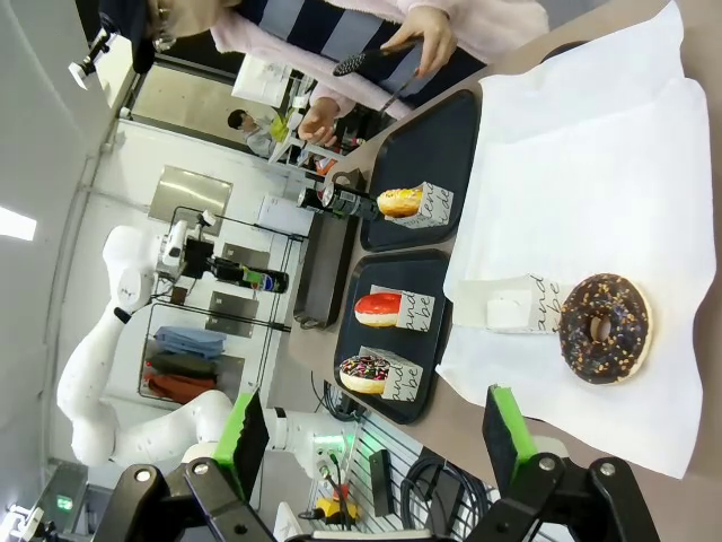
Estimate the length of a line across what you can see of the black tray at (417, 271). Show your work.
Actual span ≈ 25.8 cm
Edge pixels: (377, 410), (409, 252)
Span in the image = √((409 - 377)² + (410 - 252)²) = 161 px
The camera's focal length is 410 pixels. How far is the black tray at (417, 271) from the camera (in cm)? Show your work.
Depth = focal length × actual span / span in the image = 410 × 25.8 / 161 = 65.7 cm
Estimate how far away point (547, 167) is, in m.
0.399
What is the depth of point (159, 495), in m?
0.082
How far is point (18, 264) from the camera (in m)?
2.396
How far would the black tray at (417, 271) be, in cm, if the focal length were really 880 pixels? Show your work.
Depth = focal length × actual span / span in the image = 880 × 25.8 / 161 = 141.0 cm
